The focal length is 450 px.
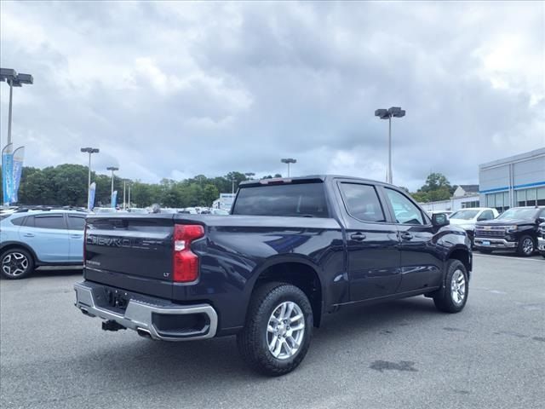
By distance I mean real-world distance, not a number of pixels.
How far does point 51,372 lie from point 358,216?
356 cm

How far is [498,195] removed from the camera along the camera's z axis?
132 feet

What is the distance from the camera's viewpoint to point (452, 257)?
6.76 metres

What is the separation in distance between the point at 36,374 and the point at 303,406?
2.60 meters

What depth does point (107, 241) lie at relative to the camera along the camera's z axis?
170 inches

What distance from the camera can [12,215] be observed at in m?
10.5

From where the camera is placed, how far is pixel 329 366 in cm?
441

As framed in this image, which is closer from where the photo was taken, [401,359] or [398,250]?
[401,359]

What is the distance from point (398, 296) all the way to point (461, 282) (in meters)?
1.70

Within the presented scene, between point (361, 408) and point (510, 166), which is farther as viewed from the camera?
point (510, 166)

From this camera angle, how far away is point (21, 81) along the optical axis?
70.4 ft

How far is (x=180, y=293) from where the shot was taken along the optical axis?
3535 mm

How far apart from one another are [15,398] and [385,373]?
3.23m

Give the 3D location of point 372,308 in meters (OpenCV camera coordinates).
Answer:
(1.56, 1.63, 7.00)

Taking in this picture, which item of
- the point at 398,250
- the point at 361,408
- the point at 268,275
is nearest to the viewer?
the point at 361,408

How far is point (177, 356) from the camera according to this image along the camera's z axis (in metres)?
4.77

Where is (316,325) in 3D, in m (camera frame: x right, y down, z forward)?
(0.46, 1.27, 4.68)

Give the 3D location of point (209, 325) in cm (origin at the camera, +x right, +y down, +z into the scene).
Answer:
(-51, 97, 359)

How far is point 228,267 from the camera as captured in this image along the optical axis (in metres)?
3.73

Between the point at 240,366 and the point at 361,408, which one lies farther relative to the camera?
the point at 240,366

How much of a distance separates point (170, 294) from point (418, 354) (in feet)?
9.11

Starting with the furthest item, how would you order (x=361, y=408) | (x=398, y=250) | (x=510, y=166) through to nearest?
1. (x=510, y=166)
2. (x=398, y=250)
3. (x=361, y=408)

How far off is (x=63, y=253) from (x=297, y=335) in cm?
814
